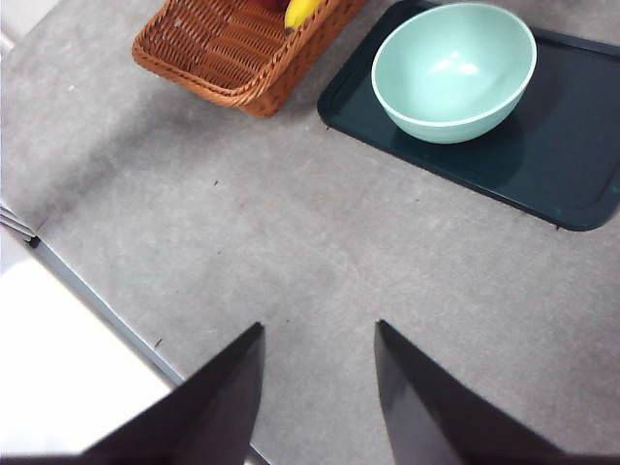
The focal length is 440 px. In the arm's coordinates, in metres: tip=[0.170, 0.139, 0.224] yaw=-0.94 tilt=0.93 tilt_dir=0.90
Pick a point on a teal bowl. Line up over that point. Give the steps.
Teal bowl: pixel (452, 70)
Going straight down, the gripper lands at: (420, 419)
Error right in the image ≈ 0.062 m
Error up in the image ≈ 0.280 m
Image right, in the arm's axes = (cos(yaw), sin(yaw)) = (cos(-0.94), sin(-0.94)) = (0.590, -0.808)
Image up, in the arm's axes = (-sin(yaw), cos(yaw)) = (0.808, 0.590)
Move = error right × image right + error up × image up = 0.062 × (0.590, -0.808) + 0.280 × (0.808, 0.590) = (0.263, 0.115) m
New position = tip + move = (0.170, 0.139) + (0.263, 0.115) = (0.433, 0.254) m
Distance to move = √(0.263² + 0.115²) = 0.287 m
Lined up before the move (within 0.02 m)? 0.287 ≥ 0.02, so no
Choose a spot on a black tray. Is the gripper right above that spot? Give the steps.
Black tray: pixel (549, 162)
Going straight down, the gripper lands at: (420, 419)
Error right in the image ≈ 0.118 m
Error up in the image ≈ 0.177 m
Image right, in the arm's axes = (cos(yaw), sin(yaw)) = (cos(-0.94), sin(-0.94)) = (0.590, -0.808)
Image up, in the arm's axes = (-sin(yaw), cos(yaw)) = (0.808, 0.590)
Move = error right × image right + error up × image up = 0.118 × (0.590, -0.808) + 0.177 × (0.808, 0.590) = (0.213, 0.009) m
New position = tip + move = (0.170, 0.139) + (0.213, 0.009) = (0.383, 0.148) m
Distance to move = √(0.213² + 0.009²) = 0.213 m
Lined up (within 0.02 m)? 0.213 ≥ 0.02, so no
